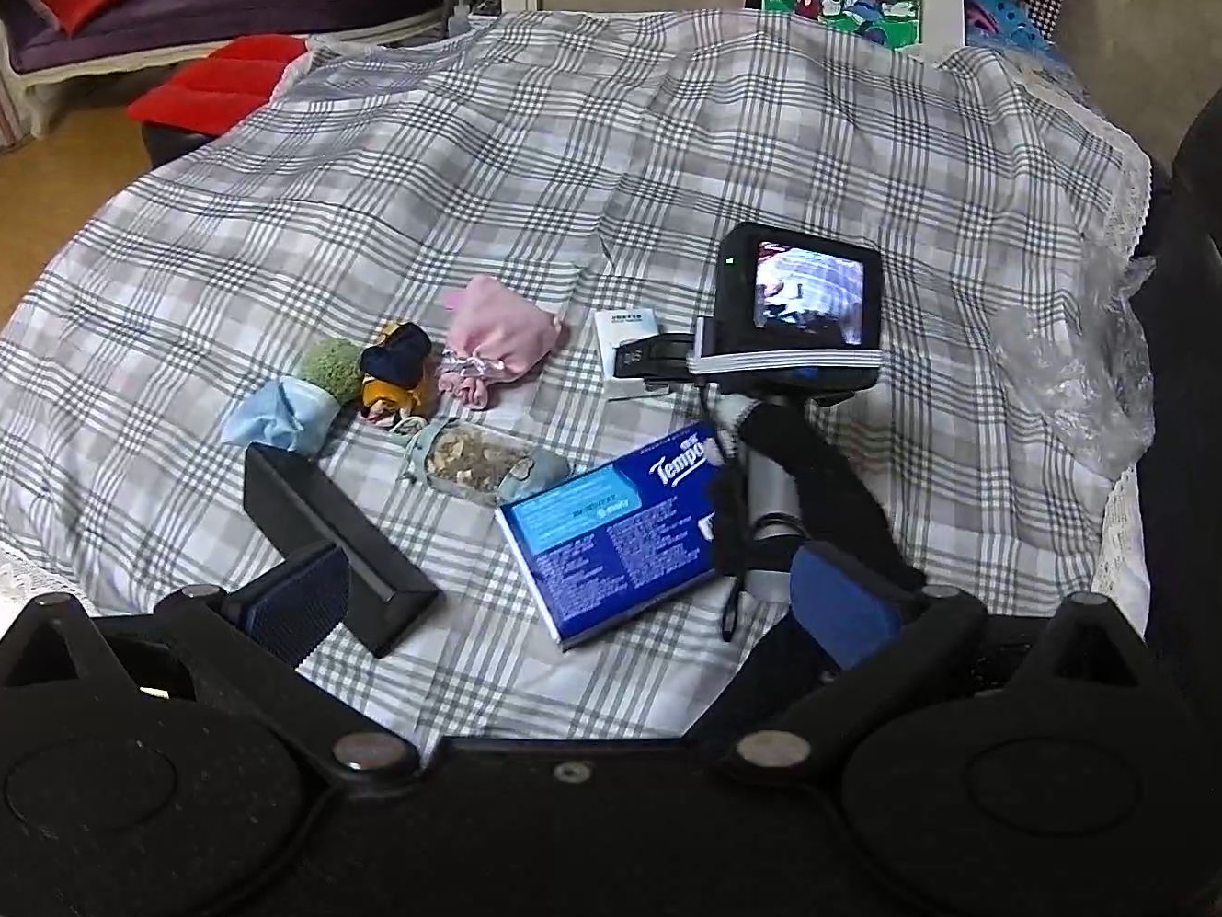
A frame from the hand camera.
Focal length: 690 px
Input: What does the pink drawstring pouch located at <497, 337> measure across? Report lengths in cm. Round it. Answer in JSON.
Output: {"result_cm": 7}
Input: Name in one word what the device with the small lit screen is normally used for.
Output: Filming
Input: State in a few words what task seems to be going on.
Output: Handling small items on a table
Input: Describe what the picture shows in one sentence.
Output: A black gripper faces a table covered with a plaid cloth, on which lie small pouches, a green fuzzy ball, a long black box, a blue Tempo pack and a camera device with a lit screen.
